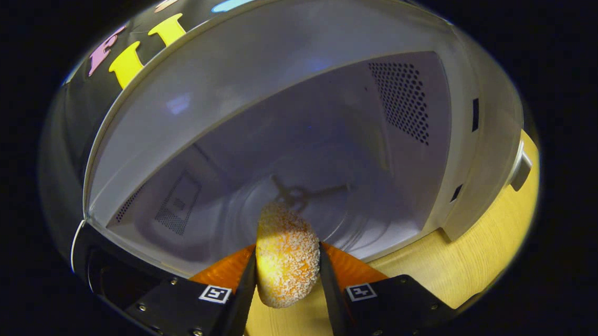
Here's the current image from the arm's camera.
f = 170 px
What's the range from the camera to the spot at (221,285)?
A. 5.2 inches B. 2.5 inches
B
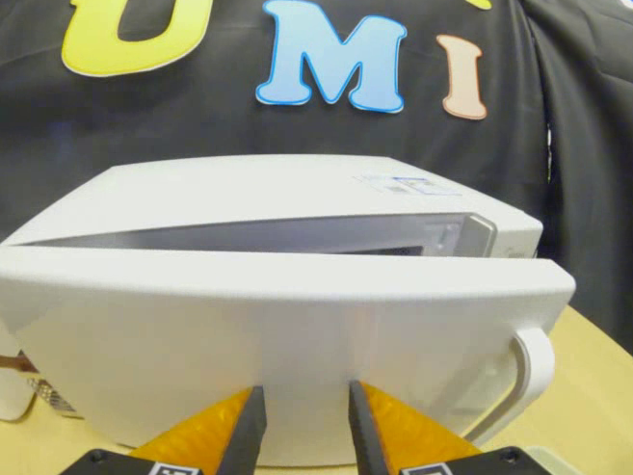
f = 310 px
What's the range from the camera to the spot at (377,151)?
A. 29.1 inches B. 16.4 inches C. 51.3 inches D. 9.3 inches
A
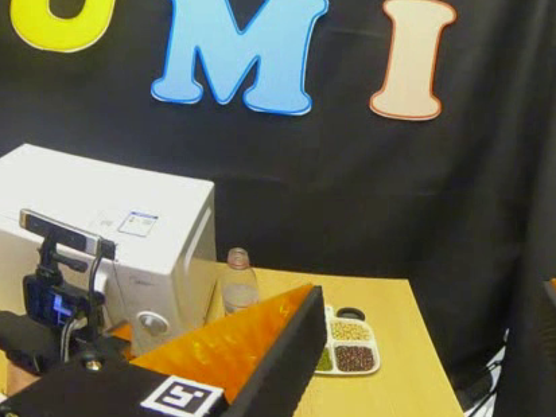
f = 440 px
What's the range from the camera to the spot at (413,119)?
A. 142.9 inches B. 32.7 inches C. 15.6 inches D. 68.3 inches
B
